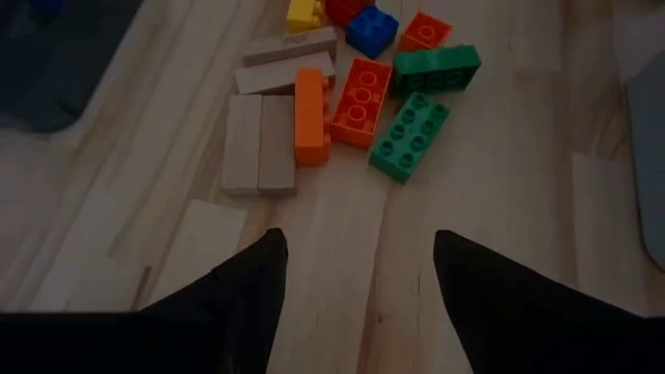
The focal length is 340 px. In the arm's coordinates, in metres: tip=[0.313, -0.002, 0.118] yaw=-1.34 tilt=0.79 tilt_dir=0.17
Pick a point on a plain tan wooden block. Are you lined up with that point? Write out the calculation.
Plain tan wooden block: at (277, 159)
Spot straight below the gripper: (340, 298)
Gap right in the image ≈ -0.044 m
Gap up in the image ≈ 0.091 m
Image right, in the arm's axes = (cos(yaw), sin(yaw)) = (cos(-1.34), sin(-1.34)) = (0.229, -0.973)
Image up, in the arm's axes = (-sin(yaw), cos(yaw)) = (0.973, 0.229)
Move = gap right × image right + gap up × image up = -0.044 × (0.229, -0.973) + 0.091 × (0.973, 0.229) = (0.078, 0.064) m
Target = tip + move = (0.313, -0.002) + (0.078, 0.064) = (0.391, 0.062) m
Length of the move = √(0.078² + 0.064²) = 0.101 m
Lined up (within 0.02 m)? 0.101 ≥ 0.02, so no
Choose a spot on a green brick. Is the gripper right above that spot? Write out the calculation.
Green brick: at (400, 149)
Spot straight below the gripper: (340, 298)
Gap right in the image ≈ 0.043 m
Gap up in the image ≈ 0.098 m
Image right, in the arm's axes = (cos(yaw), sin(yaw)) = (cos(-1.34), sin(-1.34)) = (0.229, -0.973)
Image up, in the arm's axes = (-sin(yaw), cos(yaw)) = (0.973, 0.229)
Move = gap right × image right + gap up × image up = 0.043 × (0.229, -0.973) + 0.098 × (0.973, 0.229) = (0.105, -0.019) m
Target = tip + move = (0.313, -0.002) + (0.105, -0.019) = (0.418, -0.021) m
Length of the move = √(0.105² + (-0.019)²) = 0.107 m
Lined up (within 0.02 m)? 0.107 ≥ 0.02, so no
